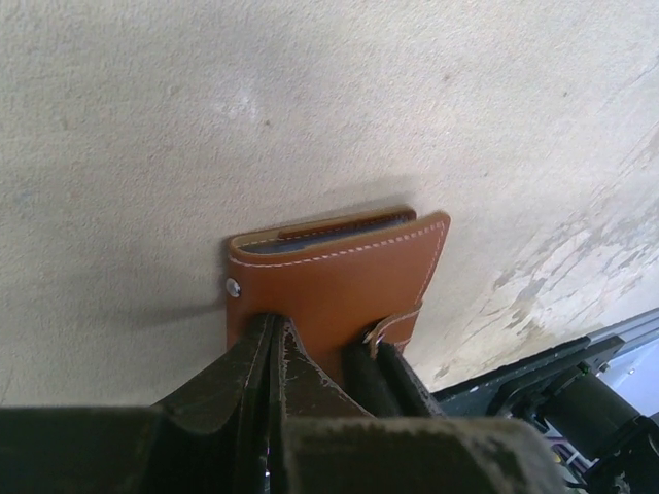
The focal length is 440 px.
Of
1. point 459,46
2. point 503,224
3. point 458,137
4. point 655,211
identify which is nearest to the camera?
point 459,46

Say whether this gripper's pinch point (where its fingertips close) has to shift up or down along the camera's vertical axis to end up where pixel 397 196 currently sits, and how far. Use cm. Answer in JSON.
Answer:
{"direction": "up", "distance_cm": 4.4}

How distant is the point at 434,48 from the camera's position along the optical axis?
5.13 inches

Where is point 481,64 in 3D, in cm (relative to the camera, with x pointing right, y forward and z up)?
(4.8, 14.4, 5.8)

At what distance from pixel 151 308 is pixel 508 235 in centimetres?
17.4

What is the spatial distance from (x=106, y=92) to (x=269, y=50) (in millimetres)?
38

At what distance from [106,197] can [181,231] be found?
0.023 metres

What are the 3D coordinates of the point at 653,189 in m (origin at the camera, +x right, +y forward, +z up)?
(0.203, 0.292, 0.036)

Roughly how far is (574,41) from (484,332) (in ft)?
0.604

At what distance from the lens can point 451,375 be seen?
31.0cm

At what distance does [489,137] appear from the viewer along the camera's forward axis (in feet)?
0.557

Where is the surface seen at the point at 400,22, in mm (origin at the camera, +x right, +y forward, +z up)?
(19, 119, 60)

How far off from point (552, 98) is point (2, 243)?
18.8cm

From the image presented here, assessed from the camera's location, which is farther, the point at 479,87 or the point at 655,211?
the point at 655,211

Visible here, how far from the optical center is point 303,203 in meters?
0.140

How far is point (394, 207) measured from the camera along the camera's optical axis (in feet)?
0.539

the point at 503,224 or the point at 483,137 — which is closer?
the point at 483,137

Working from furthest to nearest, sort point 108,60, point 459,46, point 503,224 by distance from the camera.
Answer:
1. point 503,224
2. point 459,46
3. point 108,60

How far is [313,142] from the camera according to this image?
0.418 ft

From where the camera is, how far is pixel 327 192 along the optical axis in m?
0.142

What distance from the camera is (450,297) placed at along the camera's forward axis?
0.772 ft

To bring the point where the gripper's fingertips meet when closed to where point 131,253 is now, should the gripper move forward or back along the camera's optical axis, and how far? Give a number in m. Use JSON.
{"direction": "back", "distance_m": 0.031}

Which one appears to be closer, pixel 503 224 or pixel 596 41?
pixel 596 41

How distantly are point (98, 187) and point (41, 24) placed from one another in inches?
1.42

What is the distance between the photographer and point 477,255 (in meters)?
0.223

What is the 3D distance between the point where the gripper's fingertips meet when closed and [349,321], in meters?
0.030

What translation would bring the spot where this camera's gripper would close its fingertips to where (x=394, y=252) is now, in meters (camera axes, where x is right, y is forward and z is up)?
(0.041, 0.004, 0.024)
